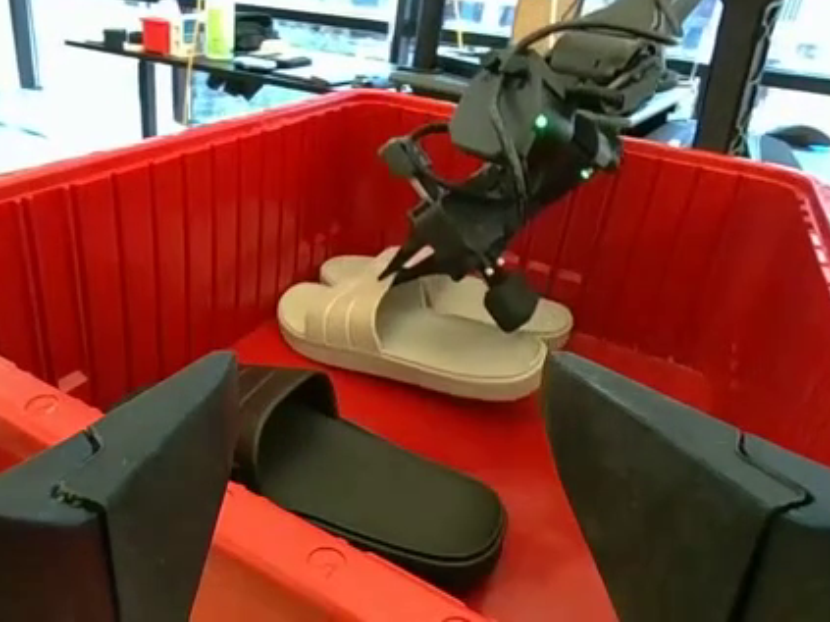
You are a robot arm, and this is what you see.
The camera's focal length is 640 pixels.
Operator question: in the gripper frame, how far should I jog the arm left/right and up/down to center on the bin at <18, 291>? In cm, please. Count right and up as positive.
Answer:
(-17.9, -6.9)
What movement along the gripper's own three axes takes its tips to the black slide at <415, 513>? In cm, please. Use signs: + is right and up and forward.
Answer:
(3.7, -19.8, 20.1)
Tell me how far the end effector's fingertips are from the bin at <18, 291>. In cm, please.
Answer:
29.2
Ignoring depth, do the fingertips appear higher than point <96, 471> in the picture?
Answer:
yes
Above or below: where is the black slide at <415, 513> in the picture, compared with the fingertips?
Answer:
below
